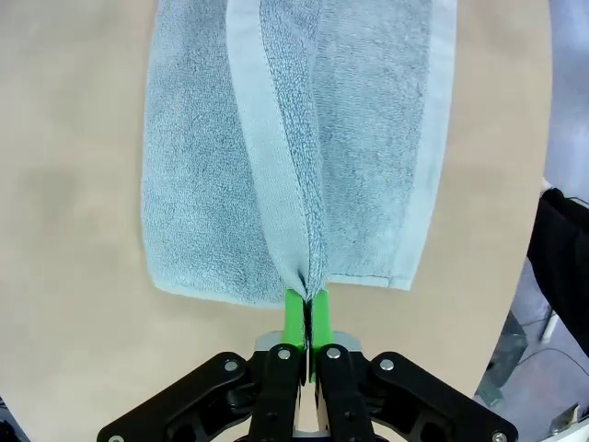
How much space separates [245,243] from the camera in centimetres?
21.7

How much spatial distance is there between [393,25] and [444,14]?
0.040 metres

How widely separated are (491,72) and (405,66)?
0.068m

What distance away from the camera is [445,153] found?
0.668 ft

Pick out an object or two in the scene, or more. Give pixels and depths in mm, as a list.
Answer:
- towel (294, 148): 135 mm

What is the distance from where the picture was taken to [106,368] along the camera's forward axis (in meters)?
0.255

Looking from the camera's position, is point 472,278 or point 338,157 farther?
point 472,278

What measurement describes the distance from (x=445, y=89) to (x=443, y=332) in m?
0.191

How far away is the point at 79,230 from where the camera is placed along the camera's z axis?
0.694ft

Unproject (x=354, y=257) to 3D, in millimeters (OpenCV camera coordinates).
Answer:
(40, 19, 224)

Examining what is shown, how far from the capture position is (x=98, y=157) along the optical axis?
0.641ft

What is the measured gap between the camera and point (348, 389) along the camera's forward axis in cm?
8.6

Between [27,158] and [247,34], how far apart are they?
0.198 meters

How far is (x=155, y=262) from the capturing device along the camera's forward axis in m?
0.221

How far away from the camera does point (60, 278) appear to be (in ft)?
0.734

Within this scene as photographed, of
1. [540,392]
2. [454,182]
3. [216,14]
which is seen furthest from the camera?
[540,392]

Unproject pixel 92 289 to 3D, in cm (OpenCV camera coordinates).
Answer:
(-16.1, 4.8, 22.7)
